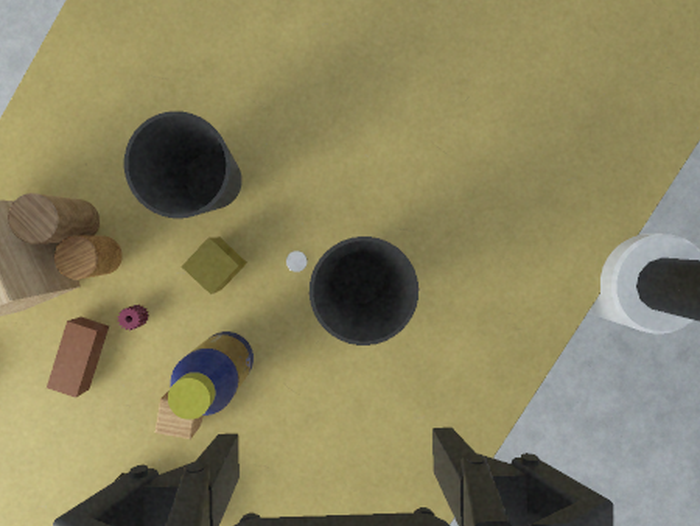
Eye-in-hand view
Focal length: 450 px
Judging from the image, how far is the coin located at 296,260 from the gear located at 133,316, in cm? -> 15.3 centimetres
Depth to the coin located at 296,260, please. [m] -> 0.413 metres
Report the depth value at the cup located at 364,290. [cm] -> 41.4 centimetres
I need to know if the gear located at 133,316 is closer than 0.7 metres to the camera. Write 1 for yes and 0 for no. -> 1
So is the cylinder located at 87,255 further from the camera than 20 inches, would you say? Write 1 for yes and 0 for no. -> 0
